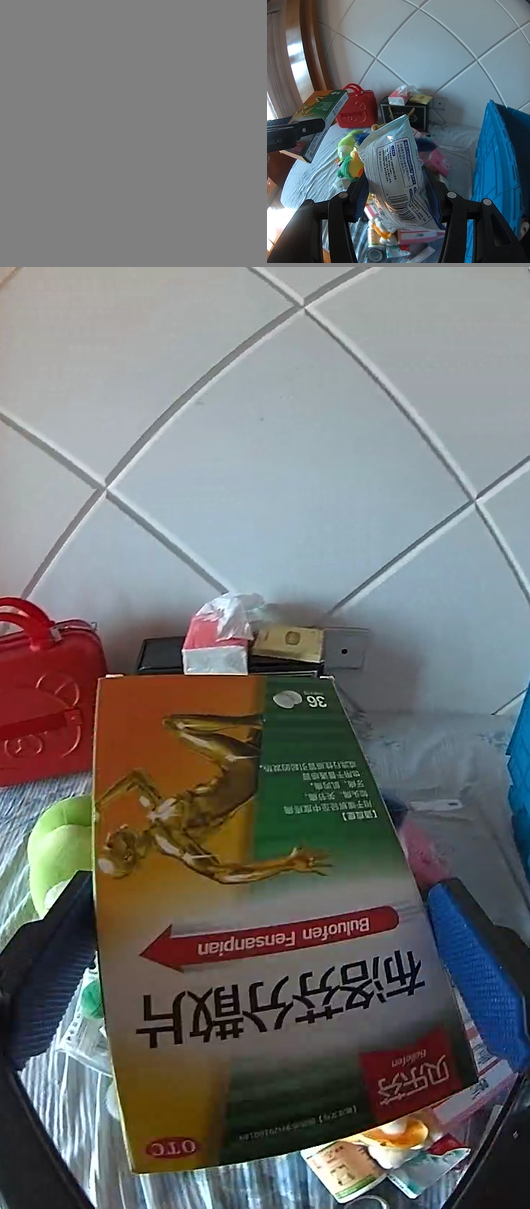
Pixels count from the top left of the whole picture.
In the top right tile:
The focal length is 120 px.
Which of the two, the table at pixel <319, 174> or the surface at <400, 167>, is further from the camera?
table at pixel <319, 174>
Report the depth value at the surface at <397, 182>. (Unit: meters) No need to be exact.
0.09
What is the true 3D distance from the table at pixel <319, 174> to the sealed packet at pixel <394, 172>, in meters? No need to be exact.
0.66
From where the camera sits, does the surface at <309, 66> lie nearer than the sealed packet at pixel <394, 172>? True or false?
false
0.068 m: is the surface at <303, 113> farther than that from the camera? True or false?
true
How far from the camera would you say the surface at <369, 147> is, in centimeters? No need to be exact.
11
